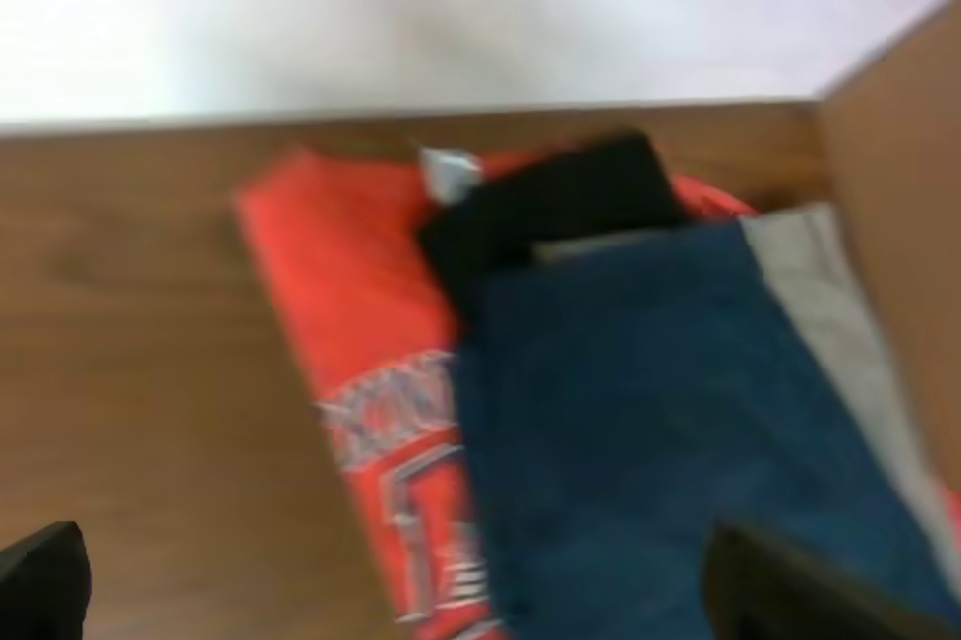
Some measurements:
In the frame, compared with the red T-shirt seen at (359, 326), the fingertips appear lower.
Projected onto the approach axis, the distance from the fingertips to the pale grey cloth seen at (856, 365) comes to 0.278 m.
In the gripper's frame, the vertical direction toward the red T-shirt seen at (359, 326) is down.
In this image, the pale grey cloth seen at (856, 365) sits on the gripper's right.
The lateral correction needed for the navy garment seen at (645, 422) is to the right.
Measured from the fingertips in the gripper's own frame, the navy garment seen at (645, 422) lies 0.146 m to the right, 0.120 m down and 0.236 m forward.
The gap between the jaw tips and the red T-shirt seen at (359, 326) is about 0.286 m.
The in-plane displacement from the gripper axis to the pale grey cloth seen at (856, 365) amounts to 0.292 m to the right and 0.103 m down.
